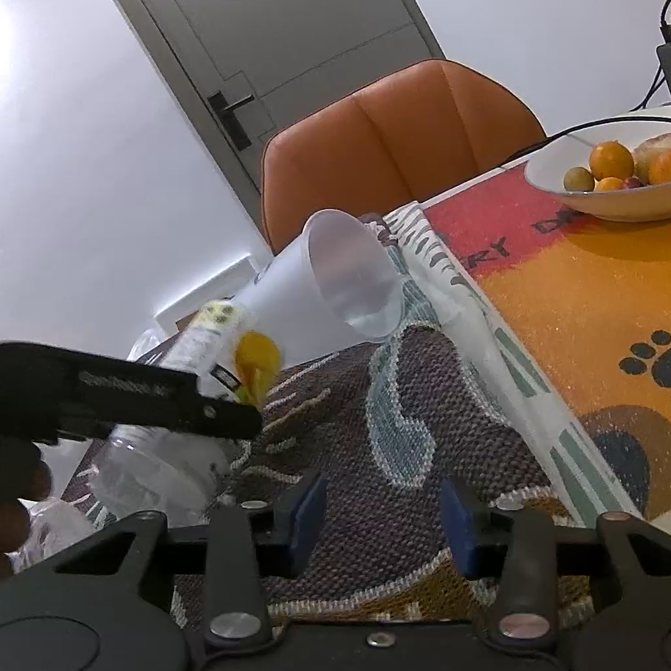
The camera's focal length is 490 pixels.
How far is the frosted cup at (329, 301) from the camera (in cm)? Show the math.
True span: about 7.0 cm
Endpoints: (288, 246), (361, 343)
Span in the image = sqrt((361 - 288)^2 + (343 - 246)^2) = 121 px
Distance = focal length * true span / span in the image = 490 * 7.0 / 121 = 28.3 cm
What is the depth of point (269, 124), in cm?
150.8
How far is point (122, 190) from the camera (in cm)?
152.1
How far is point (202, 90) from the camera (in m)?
1.408
